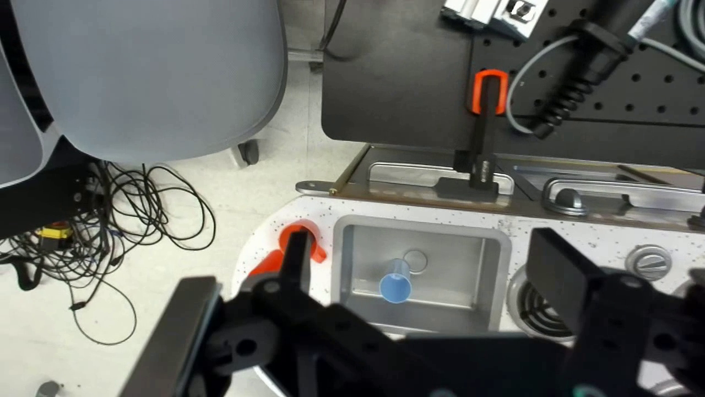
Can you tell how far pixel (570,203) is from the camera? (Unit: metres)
0.571 m

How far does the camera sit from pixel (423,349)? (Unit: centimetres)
8.6 cm

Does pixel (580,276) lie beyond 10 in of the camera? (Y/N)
N

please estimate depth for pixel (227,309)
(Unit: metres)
0.112 m

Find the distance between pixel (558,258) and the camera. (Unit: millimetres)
140 mm

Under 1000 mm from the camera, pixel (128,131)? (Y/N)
Y

